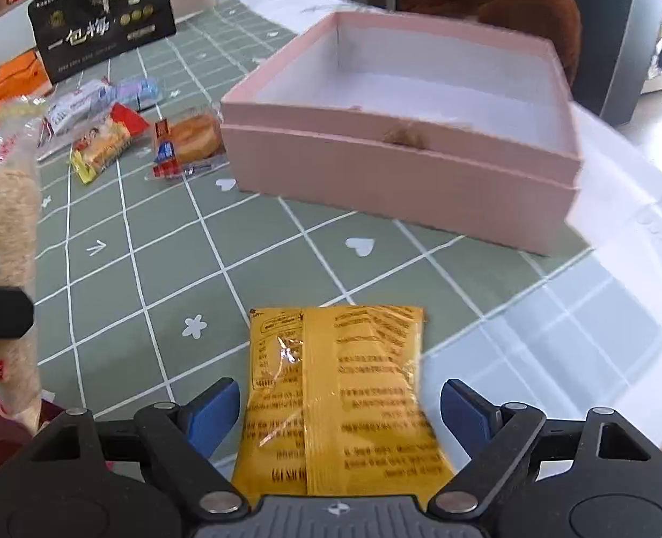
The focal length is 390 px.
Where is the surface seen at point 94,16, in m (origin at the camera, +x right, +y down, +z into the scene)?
(-0.377, -0.409, 0.465)

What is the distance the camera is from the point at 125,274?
22.2 cm

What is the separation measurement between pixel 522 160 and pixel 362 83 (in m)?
0.219

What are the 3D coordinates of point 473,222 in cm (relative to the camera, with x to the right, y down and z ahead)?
(7.8, -2.6, 21.0)

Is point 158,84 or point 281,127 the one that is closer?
point 281,127

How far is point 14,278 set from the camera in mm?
107

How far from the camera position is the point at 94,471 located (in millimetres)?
57

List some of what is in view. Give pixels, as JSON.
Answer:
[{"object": "yellow packet", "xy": [339, 384]}]

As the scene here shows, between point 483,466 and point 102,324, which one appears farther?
point 102,324

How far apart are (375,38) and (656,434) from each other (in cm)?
37.8

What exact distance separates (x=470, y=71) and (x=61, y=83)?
60.4cm

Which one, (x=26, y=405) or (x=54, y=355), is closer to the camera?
(x=26, y=405)

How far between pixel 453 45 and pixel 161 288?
1.005 ft

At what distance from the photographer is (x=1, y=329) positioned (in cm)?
10.0

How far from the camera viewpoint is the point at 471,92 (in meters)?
0.327

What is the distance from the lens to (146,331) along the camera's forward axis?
196 mm

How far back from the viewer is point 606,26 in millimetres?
1239

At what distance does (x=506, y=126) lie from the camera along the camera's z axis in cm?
29.1
